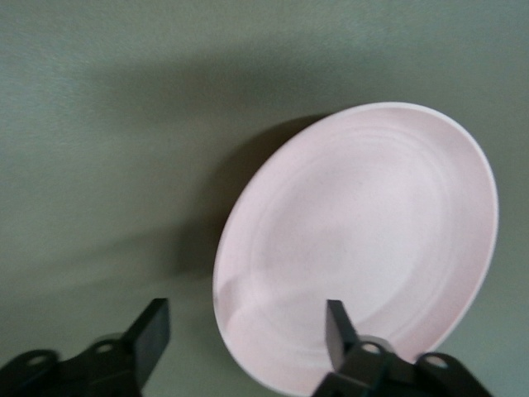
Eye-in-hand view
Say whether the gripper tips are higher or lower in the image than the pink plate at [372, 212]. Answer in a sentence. In the image, the gripper tips appear lower than the pink plate at [372, 212].
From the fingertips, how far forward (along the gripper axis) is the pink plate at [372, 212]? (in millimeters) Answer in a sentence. The along-axis distance from the fingertips to the pink plate at [372, 212] works out to 56 millimeters.
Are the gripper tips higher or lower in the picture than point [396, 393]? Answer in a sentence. The gripper tips are higher in the picture.
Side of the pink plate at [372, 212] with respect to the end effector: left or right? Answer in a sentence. To reach the pink plate at [372, 212], the hand has to go right.
